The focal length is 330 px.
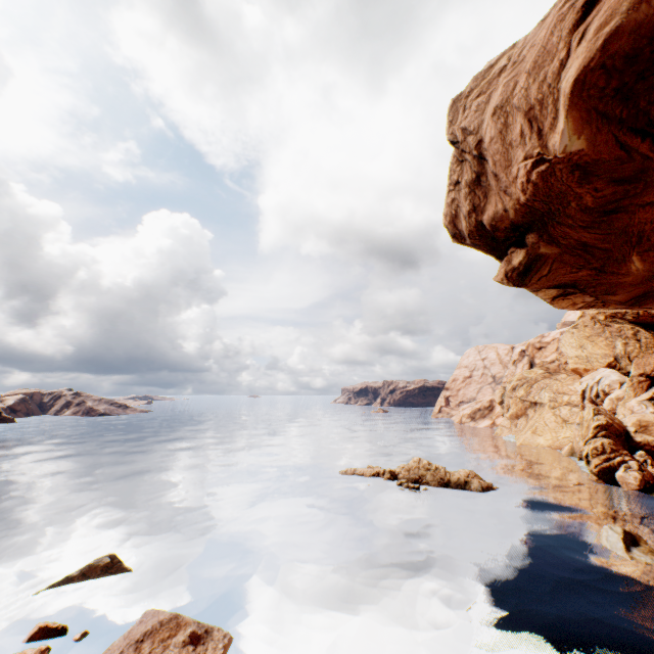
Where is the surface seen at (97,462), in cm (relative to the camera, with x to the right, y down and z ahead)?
(-3324, 1962, 4738)

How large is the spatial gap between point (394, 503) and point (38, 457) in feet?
181

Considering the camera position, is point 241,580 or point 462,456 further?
point 462,456

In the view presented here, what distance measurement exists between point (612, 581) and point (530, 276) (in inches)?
703

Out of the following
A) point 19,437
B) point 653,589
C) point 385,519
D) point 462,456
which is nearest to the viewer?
point 653,589

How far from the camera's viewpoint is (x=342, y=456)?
170 ft

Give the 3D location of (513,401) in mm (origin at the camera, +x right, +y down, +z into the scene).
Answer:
(42381, 16836, 74312)

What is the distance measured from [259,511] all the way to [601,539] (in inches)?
1010

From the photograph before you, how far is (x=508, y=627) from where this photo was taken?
47.9 ft

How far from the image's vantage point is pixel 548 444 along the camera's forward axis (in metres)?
58.8

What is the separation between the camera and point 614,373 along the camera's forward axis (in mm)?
53344

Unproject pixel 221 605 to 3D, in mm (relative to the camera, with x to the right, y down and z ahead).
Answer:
(-5215, 13731, 16125)

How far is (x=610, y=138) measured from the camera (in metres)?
13.4

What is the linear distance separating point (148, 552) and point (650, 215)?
112 ft

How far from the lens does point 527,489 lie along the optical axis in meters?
34.4

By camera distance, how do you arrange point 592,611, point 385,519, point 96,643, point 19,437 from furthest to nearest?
point 19,437, point 385,519, point 592,611, point 96,643

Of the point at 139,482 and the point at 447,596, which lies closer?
the point at 447,596

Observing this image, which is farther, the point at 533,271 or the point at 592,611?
the point at 533,271

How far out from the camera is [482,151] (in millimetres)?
21047

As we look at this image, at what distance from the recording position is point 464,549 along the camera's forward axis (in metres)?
21.8

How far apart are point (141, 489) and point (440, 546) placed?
98.5 feet

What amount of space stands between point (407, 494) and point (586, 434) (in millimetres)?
25289

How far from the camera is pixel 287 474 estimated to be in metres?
40.6
